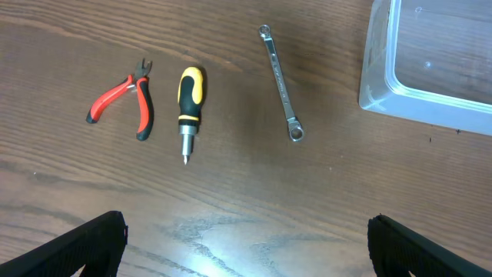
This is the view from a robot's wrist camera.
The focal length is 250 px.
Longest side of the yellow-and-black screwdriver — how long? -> 106 millimetres
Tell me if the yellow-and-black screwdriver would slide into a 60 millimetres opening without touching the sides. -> Yes
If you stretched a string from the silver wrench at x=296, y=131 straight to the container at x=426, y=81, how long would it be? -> 187 millimetres
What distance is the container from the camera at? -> 328 millimetres
